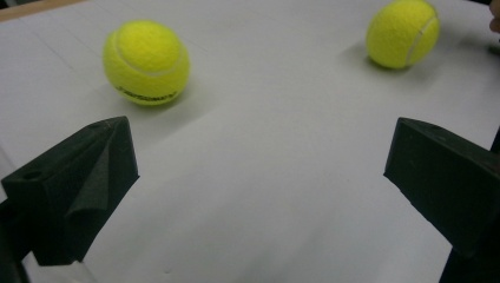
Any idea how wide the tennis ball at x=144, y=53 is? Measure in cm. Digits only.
6
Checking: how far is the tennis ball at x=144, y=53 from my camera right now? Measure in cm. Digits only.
19
